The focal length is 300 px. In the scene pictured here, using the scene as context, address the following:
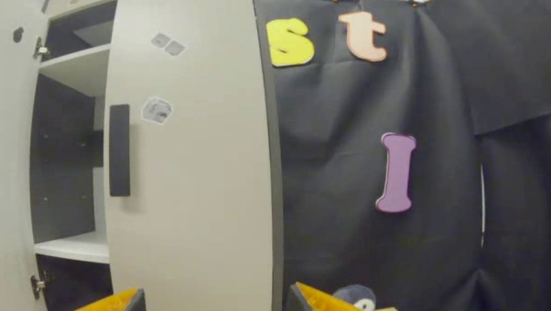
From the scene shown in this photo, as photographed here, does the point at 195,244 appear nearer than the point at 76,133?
Yes

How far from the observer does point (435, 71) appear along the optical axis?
930 mm

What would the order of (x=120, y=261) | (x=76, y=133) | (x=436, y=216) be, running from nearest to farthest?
(x=120, y=261) < (x=76, y=133) < (x=436, y=216)

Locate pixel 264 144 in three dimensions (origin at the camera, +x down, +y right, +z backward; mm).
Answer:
(-19, -17, -439)

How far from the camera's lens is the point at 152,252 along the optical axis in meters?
0.393

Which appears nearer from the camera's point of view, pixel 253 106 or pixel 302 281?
pixel 253 106

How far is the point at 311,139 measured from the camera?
3.120ft

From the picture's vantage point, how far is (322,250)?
3.038 ft

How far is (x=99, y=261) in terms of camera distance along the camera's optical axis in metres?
0.448

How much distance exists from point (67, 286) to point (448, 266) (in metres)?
1.199

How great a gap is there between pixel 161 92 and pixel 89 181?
1.538ft

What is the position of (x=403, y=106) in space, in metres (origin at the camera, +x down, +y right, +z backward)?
(-0.191, 0.447, -0.931)

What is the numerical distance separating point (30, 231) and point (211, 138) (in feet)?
1.514

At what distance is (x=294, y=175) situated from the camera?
3.138 feet

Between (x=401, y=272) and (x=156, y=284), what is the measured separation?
0.841 meters

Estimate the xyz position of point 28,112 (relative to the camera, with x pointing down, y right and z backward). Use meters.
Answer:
(-0.120, -0.513, -0.453)

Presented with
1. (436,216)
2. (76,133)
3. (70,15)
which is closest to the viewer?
(70,15)

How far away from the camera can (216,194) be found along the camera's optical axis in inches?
16.54

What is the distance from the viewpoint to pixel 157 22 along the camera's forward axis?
45.3 centimetres

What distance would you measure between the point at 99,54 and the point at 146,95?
0.651 feet

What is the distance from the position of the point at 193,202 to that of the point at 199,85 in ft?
0.677

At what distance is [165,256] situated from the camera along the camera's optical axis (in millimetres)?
395

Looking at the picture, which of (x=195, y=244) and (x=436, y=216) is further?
(x=436, y=216)
